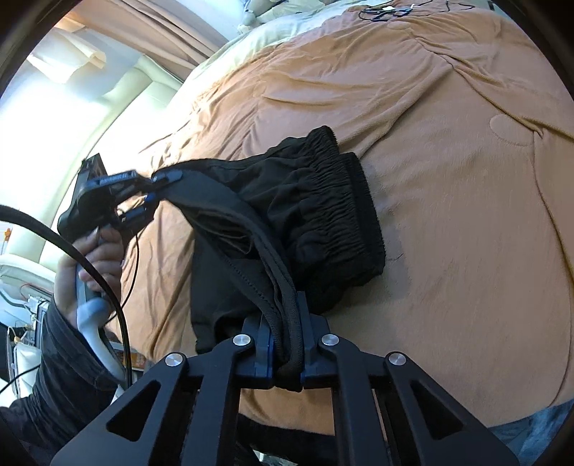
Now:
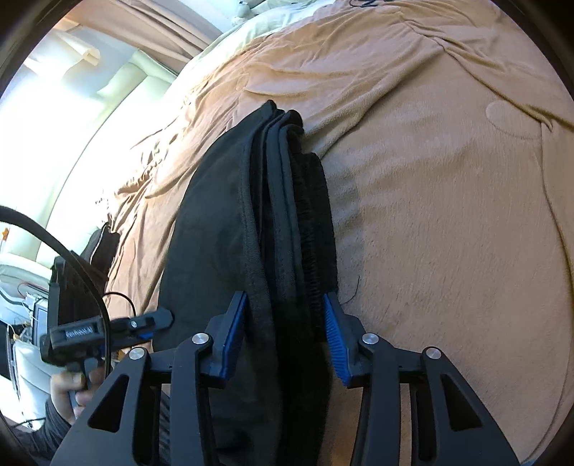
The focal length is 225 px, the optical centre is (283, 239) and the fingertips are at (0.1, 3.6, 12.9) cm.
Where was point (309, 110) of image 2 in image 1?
[339, 118]
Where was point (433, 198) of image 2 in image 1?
[452, 192]
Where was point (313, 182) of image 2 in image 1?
[356, 175]
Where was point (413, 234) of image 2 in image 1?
[439, 224]
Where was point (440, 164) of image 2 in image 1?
[455, 167]
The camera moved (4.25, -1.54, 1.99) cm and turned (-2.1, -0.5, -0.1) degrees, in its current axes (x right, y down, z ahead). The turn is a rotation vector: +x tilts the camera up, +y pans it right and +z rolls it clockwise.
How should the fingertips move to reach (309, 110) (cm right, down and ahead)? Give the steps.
In image 1: (339, 118)
Lens distortion: too large to triangulate
Estimated depth: about 23.3 cm
Right of the camera: about 3.1 cm
Down from the camera: about -15.2 cm
Offset = (right, down, depth) - fingertips = (3.1, -15.2, 23.3) - (0.1, 3.6, 12.9) = (3.0, -18.8, 10.4) cm
Between the fingers? no
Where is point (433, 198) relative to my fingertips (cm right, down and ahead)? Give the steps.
In image 1: (452, 192)
Lens distortion: too large to triangulate
Estimated depth: about 11.2 cm
Right of the camera: about 9.1 cm
Down from the camera: about -2.5 cm
Offset = (right, down, depth) - fingertips = (9.1, -2.5, 11.2) - (0.1, 3.6, 12.9) = (9.0, -6.1, -1.7) cm
Between the fingers? no
